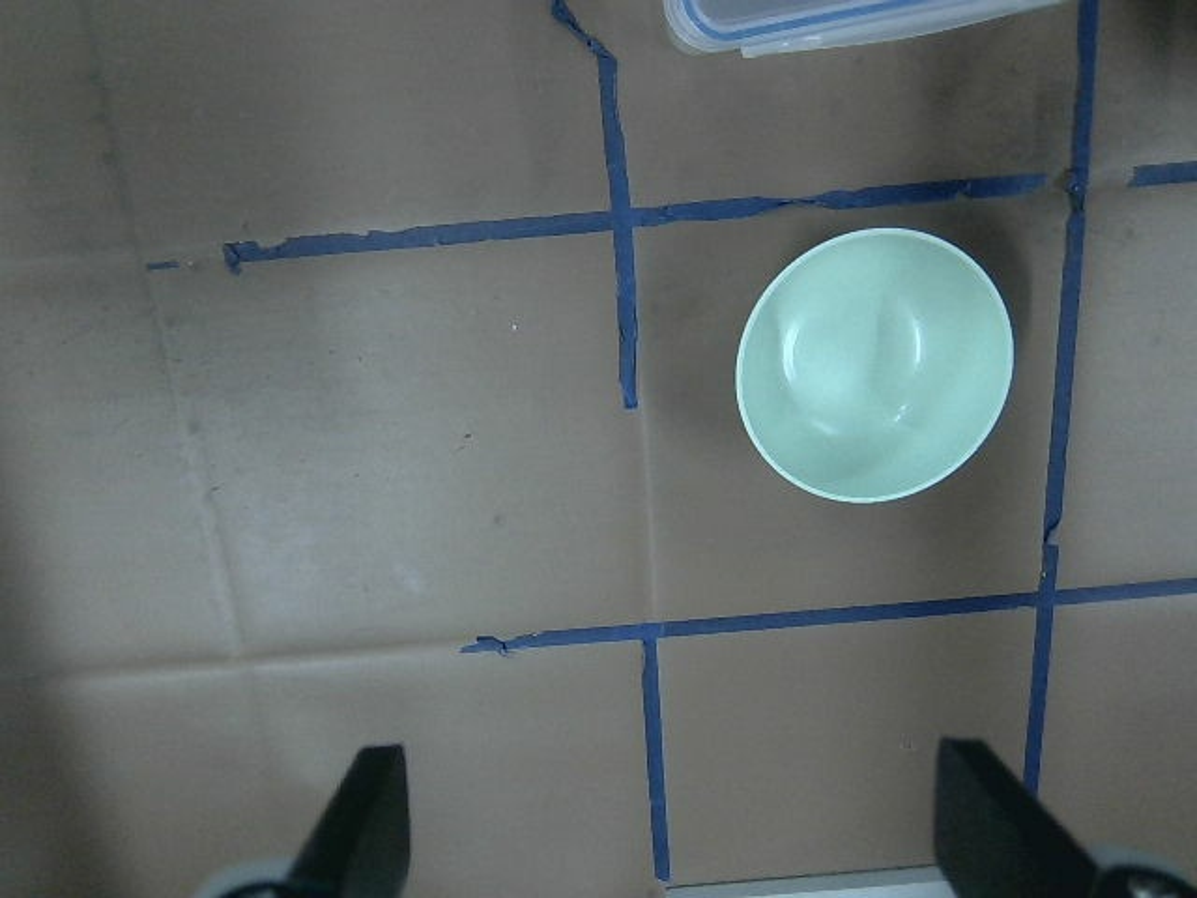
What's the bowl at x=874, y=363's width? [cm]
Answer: Around 13.4 cm.
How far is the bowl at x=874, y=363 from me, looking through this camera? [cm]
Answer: Around 46.4 cm.
